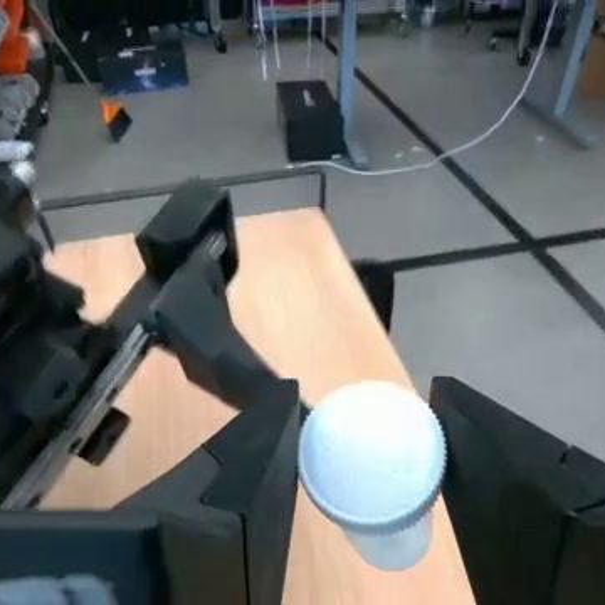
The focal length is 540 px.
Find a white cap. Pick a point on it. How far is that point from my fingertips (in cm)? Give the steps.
Where the fingertips would meet: pixel (362, 398), depth: about 10.9 cm
White cap: pixel (372, 442), depth: about 8.9 cm
Ahead = object depth - fingertip depth = 8.9 - 10.9 = -2.0 cm
Right of the fingertips: about 0.0 cm
Down from the fingertips: about 0.4 cm
Total distance = sqrt(ahead^2 + right^2 + down^2) = sqrt((-2.0)^2 + 0.0^2 + 0.4^2) = 2.0 cm
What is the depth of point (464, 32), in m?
4.185
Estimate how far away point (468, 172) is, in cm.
253.6
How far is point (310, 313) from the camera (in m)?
0.330
